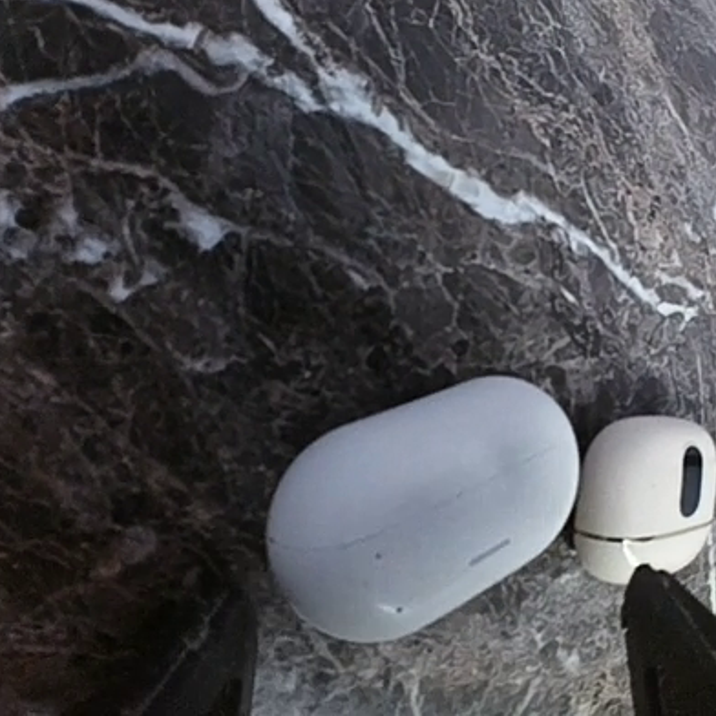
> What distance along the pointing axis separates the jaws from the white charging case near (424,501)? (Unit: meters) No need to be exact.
roughly 0.01 m
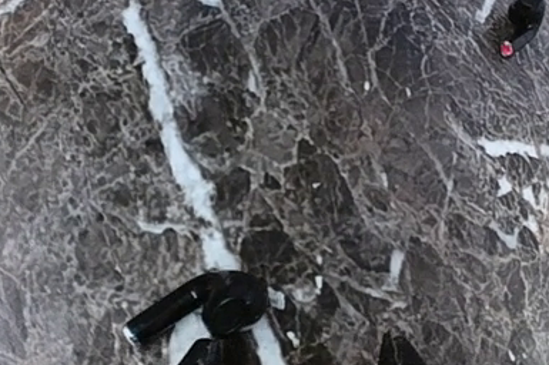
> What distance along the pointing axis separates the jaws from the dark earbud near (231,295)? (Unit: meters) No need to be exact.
roughly 0.01 m
